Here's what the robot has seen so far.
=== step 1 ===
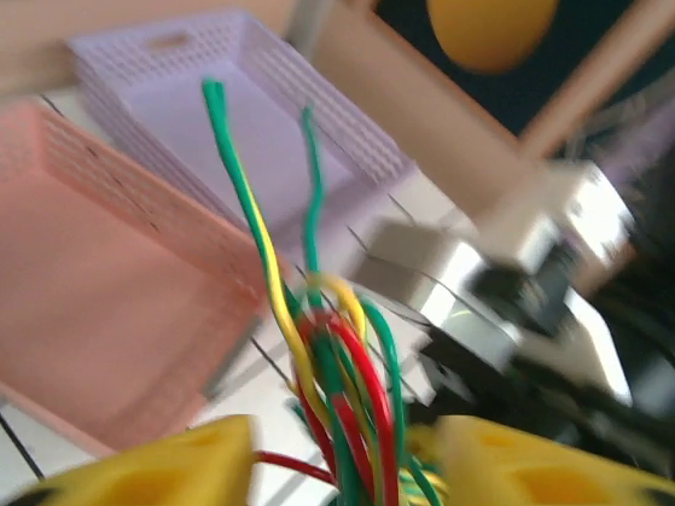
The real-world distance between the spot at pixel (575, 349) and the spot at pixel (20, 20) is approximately 61.4 centimeters.
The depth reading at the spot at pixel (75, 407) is 37.8 centimeters.
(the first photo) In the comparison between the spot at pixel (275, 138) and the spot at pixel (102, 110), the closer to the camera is the spot at pixel (102, 110).
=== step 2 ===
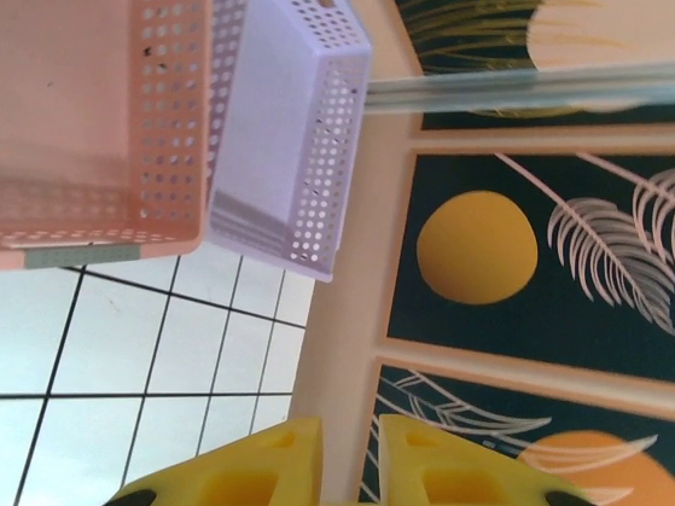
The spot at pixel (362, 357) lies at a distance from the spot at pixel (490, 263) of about 24.3 centimeters.
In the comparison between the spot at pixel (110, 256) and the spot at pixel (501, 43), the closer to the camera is the spot at pixel (110, 256).
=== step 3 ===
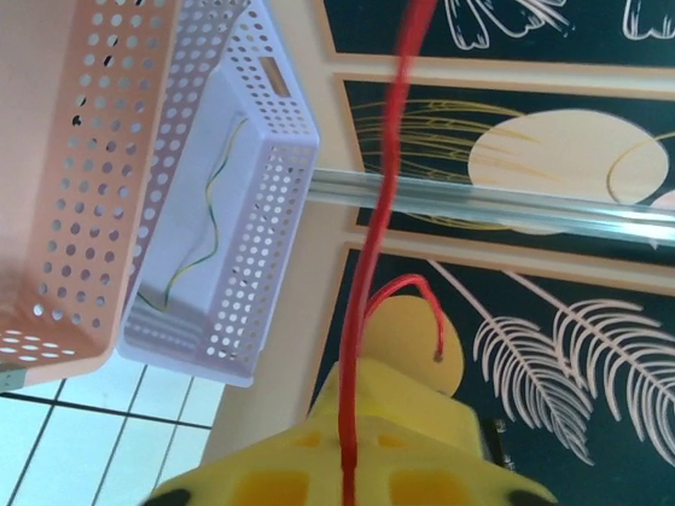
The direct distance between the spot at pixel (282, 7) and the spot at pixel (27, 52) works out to 28.6 centimeters.
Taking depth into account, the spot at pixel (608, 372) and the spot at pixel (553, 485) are 16.5 centimeters apart.
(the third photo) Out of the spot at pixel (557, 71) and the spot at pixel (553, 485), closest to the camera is the spot at pixel (557, 71).
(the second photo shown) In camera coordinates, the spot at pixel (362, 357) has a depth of 74.8 centimeters.
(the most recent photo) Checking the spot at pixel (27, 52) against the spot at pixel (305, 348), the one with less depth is the spot at pixel (27, 52).
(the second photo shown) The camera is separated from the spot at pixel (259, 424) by 63.9 centimeters.
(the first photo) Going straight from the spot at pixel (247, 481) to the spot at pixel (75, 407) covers 36.2 centimeters.
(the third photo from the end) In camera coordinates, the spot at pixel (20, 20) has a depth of 51.1 centimeters.
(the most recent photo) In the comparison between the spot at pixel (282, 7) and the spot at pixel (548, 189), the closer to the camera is the spot at pixel (282, 7).
